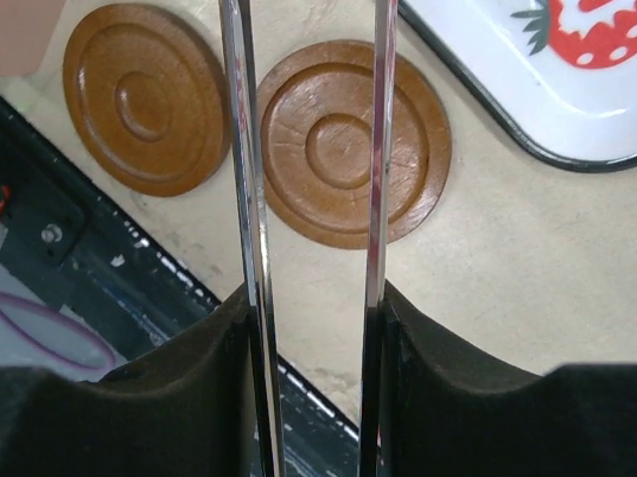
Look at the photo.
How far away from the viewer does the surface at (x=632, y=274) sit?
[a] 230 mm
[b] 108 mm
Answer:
a
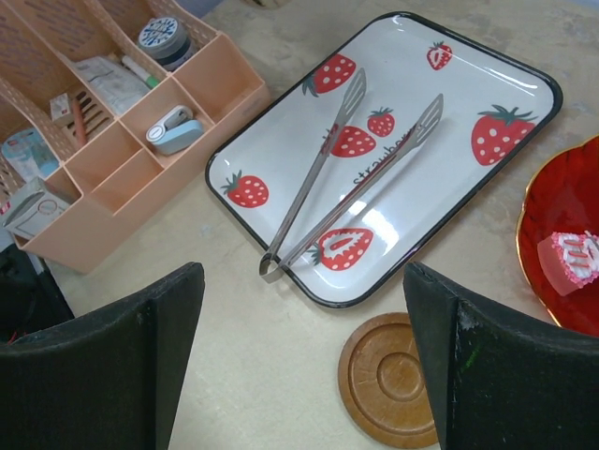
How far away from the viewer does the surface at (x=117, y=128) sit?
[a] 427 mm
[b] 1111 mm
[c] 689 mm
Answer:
a
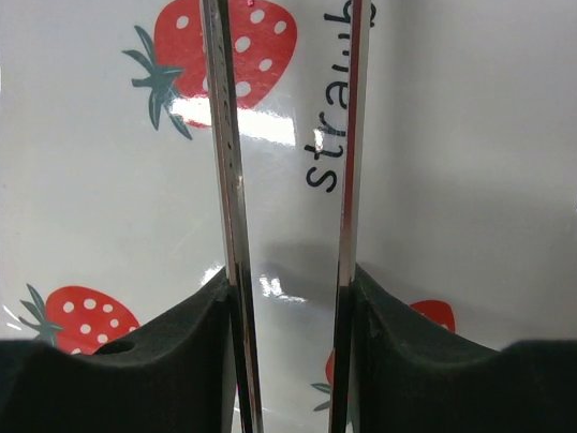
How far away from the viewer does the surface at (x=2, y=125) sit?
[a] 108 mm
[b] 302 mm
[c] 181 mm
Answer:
c
